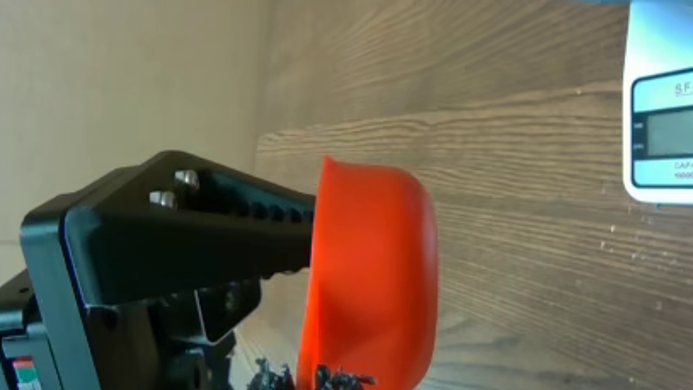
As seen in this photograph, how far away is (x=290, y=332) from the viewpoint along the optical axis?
71.6 cm

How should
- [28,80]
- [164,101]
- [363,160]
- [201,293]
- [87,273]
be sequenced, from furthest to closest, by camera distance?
[164,101], [28,80], [363,160], [201,293], [87,273]

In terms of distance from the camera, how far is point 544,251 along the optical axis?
35.6 cm

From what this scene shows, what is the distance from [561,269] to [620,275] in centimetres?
4.0

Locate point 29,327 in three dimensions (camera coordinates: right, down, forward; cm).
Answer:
(-6.8, 2.8, 11.4)

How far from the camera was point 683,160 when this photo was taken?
0.266m

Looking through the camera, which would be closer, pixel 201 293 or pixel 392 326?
pixel 392 326

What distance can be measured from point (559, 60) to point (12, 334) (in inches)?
13.58

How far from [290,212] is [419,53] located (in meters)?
0.398

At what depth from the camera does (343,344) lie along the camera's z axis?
0.117 m

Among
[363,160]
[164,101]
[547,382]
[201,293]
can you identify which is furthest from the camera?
[164,101]

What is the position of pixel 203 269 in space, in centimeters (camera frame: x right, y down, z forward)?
(-3.1, 1.6, 12.0)

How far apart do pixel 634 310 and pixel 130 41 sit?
0.774 meters

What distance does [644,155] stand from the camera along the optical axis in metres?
0.284

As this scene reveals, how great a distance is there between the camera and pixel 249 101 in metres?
0.929

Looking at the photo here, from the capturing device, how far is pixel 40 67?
0.771 meters

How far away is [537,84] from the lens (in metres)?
0.380

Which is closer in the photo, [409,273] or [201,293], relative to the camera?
[409,273]

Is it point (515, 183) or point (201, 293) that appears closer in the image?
point (201, 293)

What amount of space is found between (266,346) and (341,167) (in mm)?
701

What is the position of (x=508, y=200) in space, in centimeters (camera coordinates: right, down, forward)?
(11.2, 0.4, 39.0)

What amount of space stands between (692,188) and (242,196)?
218 mm

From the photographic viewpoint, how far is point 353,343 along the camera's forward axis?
0.117 m
